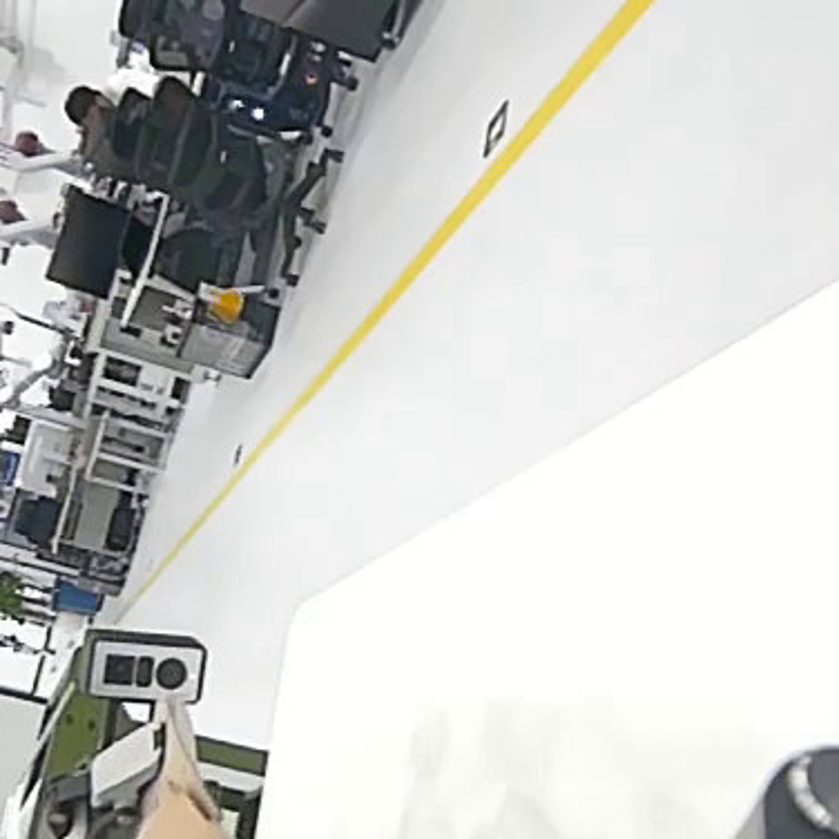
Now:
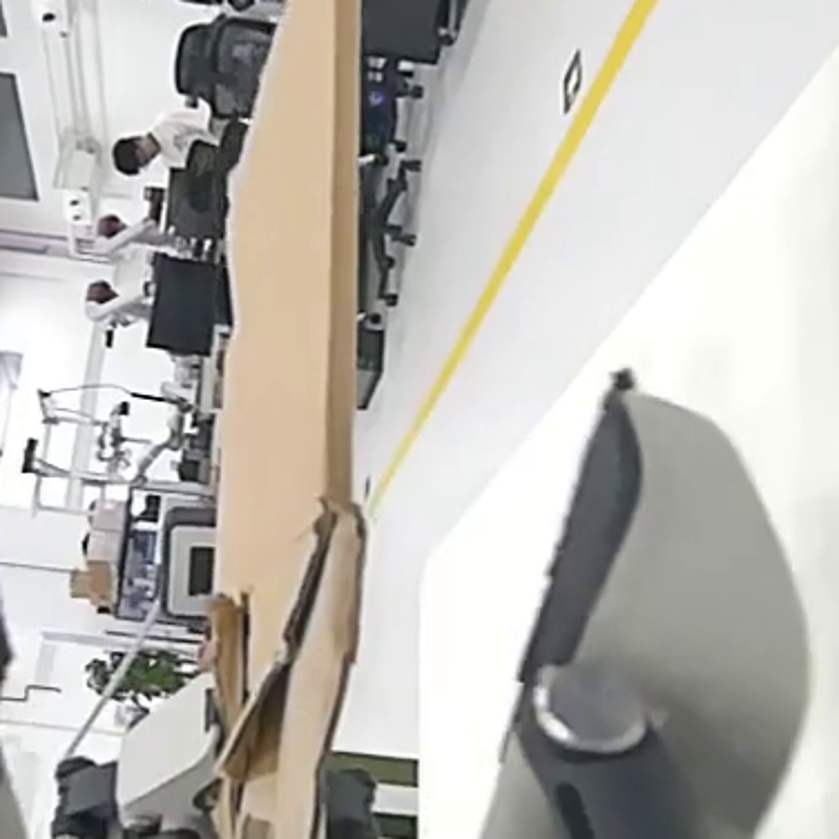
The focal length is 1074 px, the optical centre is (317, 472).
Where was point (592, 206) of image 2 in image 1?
[491, 249]
